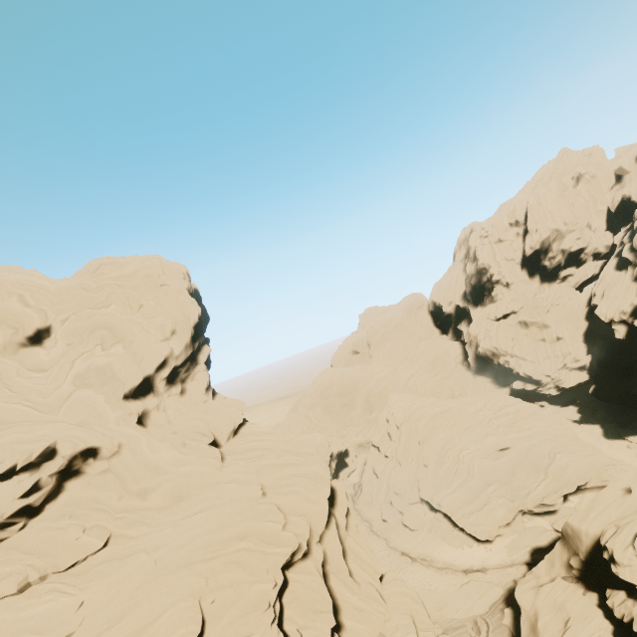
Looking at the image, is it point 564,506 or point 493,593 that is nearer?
point 493,593

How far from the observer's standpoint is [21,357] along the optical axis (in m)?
26.1

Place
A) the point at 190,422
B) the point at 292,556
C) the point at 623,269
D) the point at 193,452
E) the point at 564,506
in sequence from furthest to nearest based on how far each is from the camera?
the point at 623,269 > the point at 564,506 > the point at 190,422 > the point at 193,452 > the point at 292,556

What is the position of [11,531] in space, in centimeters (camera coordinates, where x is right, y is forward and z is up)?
(-1836, 1905, -1277)

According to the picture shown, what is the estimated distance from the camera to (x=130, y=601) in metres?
17.5

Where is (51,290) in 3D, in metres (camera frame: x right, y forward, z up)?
(-25.26, 30.11, 2.68)

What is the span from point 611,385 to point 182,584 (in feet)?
210

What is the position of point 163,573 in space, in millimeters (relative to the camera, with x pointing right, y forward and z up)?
(-9005, 18531, -14854)

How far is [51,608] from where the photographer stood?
55.6ft

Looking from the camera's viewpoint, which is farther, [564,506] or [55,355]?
[564,506]

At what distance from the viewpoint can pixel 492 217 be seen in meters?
66.1

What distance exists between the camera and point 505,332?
207ft

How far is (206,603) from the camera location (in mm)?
17422

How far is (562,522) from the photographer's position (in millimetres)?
35938

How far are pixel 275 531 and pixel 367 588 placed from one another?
10.1 metres

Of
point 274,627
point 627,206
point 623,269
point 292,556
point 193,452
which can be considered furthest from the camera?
point 627,206

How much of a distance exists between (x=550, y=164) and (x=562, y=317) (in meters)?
41.1

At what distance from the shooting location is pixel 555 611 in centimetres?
2155

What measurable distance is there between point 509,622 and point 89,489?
3407 cm

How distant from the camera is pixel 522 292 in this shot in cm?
6506

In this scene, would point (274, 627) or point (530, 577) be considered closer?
point (274, 627)

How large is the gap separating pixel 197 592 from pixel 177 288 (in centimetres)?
2580

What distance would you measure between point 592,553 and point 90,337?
4010 centimetres
